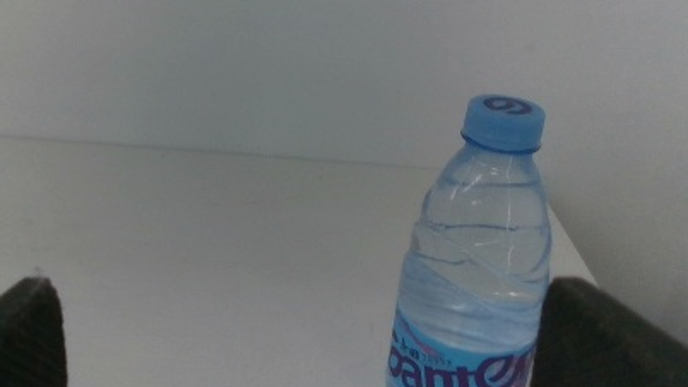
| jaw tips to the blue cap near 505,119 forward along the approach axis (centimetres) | 19.4 |
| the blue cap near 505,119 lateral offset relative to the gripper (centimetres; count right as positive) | 9.2 |
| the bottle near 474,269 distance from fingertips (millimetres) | 228 |
